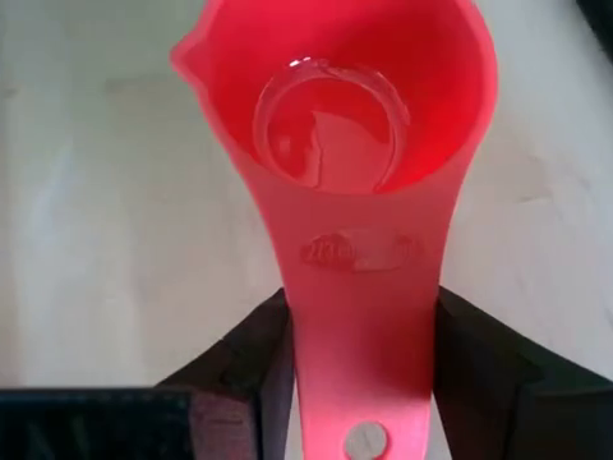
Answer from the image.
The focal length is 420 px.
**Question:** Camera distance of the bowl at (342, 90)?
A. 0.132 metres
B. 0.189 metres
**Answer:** A

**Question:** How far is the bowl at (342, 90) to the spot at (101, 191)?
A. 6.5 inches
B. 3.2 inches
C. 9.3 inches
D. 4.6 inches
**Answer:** D

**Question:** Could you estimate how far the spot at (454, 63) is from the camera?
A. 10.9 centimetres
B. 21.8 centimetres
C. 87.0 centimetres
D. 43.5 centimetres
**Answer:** A

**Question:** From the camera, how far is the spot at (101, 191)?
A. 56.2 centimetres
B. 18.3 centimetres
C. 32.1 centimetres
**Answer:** B

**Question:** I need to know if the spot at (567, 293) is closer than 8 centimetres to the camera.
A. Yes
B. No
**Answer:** B

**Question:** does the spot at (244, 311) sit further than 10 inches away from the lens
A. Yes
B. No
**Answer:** B

